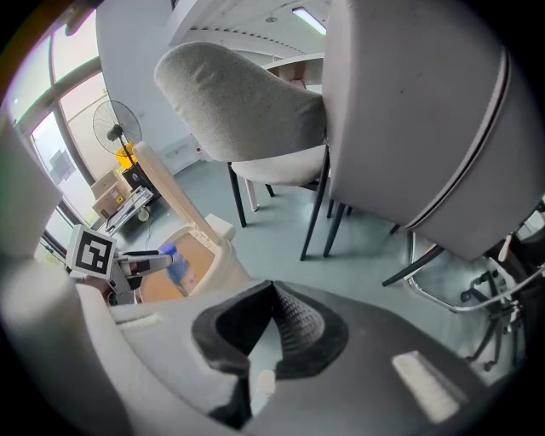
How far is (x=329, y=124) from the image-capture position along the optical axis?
19.7cm

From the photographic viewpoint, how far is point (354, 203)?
0.250 m

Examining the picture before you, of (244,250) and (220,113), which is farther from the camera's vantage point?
(244,250)

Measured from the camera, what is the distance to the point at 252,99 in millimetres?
168

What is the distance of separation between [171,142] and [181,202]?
2.652 meters

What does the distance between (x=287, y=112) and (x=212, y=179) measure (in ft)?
4.997

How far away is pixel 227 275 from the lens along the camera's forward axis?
0.261 m

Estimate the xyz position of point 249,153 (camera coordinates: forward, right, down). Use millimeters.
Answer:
(269, -56, -145)

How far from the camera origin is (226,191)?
121.8 centimetres

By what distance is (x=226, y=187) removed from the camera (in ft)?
4.167

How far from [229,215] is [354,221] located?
34.88 inches

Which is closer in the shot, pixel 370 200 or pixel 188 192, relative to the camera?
pixel 370 200

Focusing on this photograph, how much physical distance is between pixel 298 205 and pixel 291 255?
399mm

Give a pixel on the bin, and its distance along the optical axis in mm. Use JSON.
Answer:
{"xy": [209, 256], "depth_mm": 395}

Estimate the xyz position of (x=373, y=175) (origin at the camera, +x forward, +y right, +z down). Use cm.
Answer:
(17.3, 16.1, -6.8)

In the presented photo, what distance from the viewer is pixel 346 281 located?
53.0cm

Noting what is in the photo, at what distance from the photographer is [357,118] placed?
0.398 feet

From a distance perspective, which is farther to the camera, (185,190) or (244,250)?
(185,190)
